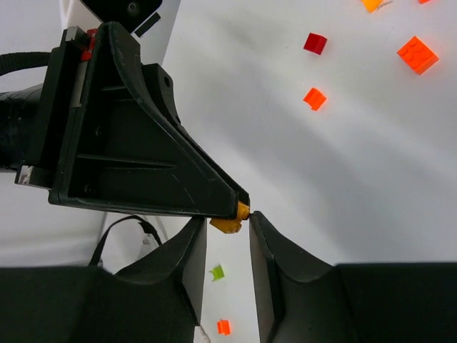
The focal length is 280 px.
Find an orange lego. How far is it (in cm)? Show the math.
Location: (416, 53)
Opposite edges: (406, 44), (429, 67)
Size in pixels = sqrt((429 - 406)^2 + (67 - 44)^2) = 33 px
True size ≈ 2.5 cm
Distance from the camera = focal length * true size / size in pixels = 280 * 2.5 / 33 = 21.2 cm
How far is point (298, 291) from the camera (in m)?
0.047
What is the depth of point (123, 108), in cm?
14.9
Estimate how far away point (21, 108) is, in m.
0.160
